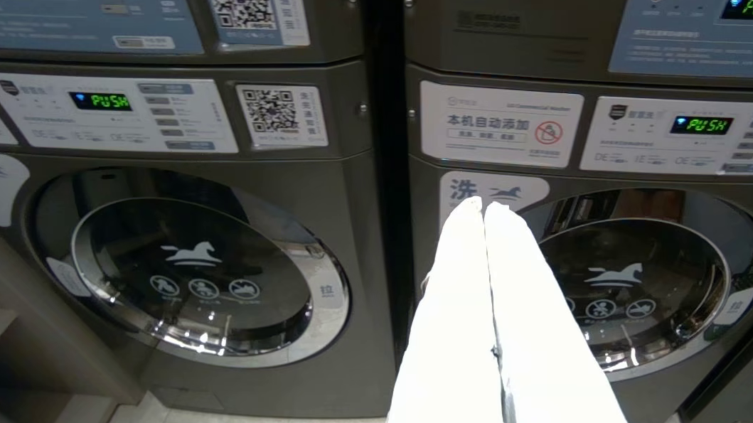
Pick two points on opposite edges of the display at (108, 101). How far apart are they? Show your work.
Real span: about 6.9 cm
Endpoints: (73, 100), (128, 102)
Apparent span = sqrt((128 - 73)^2 + (102 - 100)^2) = 55 px
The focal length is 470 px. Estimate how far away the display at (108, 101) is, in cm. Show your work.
Distance = focal length * real span / apparent span = 470 * 6.9 / 55 = 59.0 cm
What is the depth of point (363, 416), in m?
1.236
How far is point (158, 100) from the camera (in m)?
0.565
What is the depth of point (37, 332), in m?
1.016
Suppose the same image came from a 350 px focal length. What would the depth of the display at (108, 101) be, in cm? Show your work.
Distance = focal length * real span / apparent span = 350 * 6.9 / 55 = 43.9 cm
